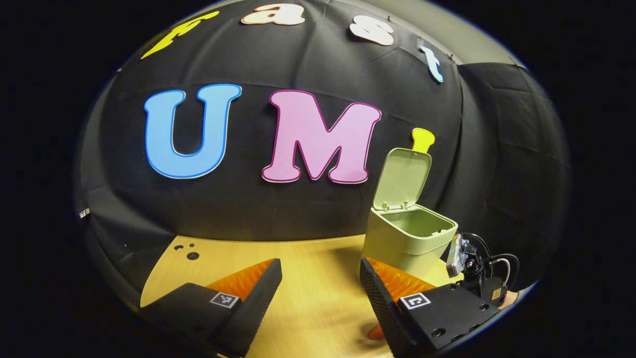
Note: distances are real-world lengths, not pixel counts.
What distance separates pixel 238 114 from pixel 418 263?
0.598 meters

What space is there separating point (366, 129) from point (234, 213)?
531mm

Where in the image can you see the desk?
(306, 308)

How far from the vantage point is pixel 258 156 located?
17.32 inches

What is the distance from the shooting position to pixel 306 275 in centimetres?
45.6

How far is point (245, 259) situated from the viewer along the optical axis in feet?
1.595

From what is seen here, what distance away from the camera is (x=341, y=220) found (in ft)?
2.028

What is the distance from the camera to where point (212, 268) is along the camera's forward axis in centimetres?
39.7

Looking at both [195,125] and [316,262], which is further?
[316,262]

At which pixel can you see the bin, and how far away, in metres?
[407,239], 0.280 metres

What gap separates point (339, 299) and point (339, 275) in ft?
0.368

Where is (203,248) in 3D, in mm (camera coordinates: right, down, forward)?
(-445, 296, 486)

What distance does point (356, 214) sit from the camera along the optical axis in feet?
2.064

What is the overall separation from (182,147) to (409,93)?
0.806 meters

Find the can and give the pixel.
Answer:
(375,333)

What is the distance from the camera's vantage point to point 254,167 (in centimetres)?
44.8

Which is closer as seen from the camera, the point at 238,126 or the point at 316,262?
the point at 238,126

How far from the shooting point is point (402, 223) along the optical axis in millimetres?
497

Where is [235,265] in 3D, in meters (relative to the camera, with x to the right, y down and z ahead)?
(-0.281, 0.326, 0.448)

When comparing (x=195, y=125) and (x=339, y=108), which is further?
(x=339, y=108)
